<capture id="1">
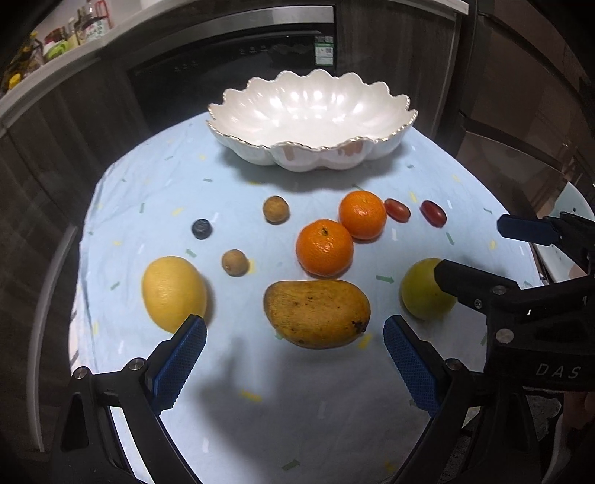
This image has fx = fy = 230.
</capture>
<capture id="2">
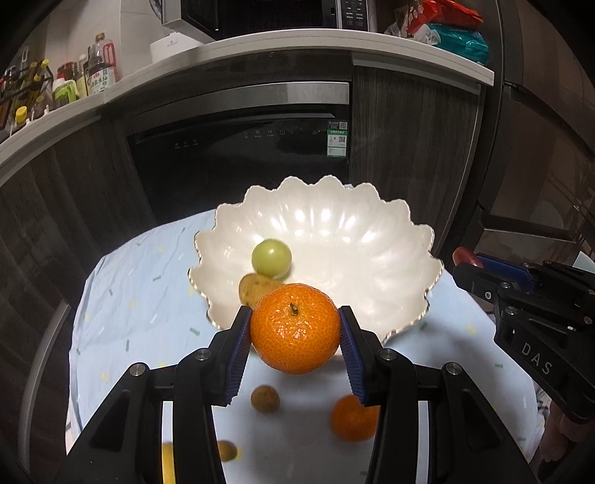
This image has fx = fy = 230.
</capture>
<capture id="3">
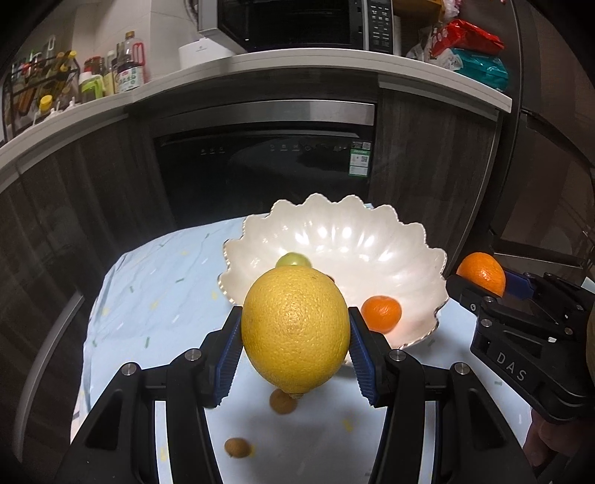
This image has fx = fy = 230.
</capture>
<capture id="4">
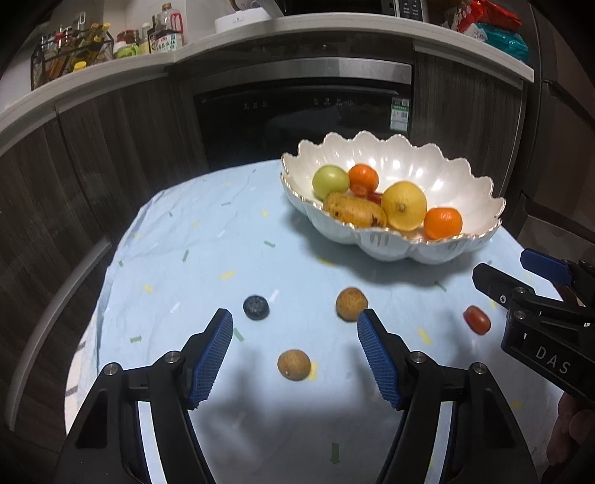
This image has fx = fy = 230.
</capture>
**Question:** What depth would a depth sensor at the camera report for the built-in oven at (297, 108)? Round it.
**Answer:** 48 centimeters.

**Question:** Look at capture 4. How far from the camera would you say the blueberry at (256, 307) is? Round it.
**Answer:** 18 centimeters.

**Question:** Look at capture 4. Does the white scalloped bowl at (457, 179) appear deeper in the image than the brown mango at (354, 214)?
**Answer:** Yes.

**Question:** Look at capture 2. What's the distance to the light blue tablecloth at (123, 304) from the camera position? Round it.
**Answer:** 26 centimeters.

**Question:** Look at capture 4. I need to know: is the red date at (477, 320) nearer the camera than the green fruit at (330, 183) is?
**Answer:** Yes.

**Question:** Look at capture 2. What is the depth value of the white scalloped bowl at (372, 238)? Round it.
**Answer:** 32 centimeters.

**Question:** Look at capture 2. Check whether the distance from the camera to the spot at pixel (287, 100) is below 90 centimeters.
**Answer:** Yes.

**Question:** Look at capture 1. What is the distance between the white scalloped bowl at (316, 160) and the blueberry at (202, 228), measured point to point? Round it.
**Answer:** 13 centimeters.

